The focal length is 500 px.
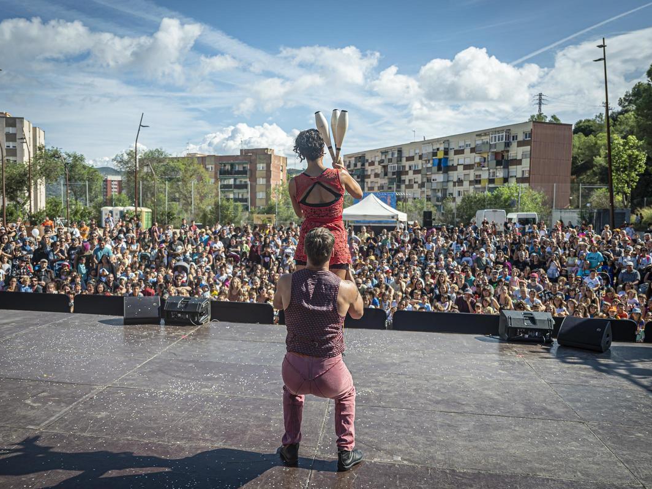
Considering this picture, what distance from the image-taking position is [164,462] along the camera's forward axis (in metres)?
2.99

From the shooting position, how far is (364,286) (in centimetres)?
1051

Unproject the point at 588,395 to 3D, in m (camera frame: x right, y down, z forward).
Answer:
(2.26, 1.30, 4.39)

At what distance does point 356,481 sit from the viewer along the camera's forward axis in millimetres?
2833

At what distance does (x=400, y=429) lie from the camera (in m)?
3.54

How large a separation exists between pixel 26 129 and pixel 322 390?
78.8 meters

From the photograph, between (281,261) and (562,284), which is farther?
(281,261)

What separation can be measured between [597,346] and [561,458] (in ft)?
10.1

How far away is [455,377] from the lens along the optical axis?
4792 mm

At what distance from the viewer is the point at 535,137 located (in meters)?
46.8

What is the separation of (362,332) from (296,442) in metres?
3.81

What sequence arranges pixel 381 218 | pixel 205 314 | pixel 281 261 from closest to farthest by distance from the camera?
pixel 205 314, pixel 281 261, pixel 381 218

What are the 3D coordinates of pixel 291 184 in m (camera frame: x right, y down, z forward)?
(-0.24, -0.42, 3.54)

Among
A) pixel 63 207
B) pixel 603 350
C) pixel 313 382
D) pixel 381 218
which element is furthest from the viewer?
pixel 63 207

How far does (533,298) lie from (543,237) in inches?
221

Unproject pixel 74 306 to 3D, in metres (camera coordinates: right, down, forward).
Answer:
(-4.05, 1.00, 8.02)

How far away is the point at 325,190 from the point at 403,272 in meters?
8.54

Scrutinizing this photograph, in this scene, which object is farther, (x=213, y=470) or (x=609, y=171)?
(x=609, y=171)

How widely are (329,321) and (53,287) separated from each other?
914cm

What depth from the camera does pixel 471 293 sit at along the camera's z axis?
9592 millimetres

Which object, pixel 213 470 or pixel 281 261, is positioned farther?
pixel 281 261

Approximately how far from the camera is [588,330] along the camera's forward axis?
5.89m

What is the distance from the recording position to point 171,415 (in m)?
3.69
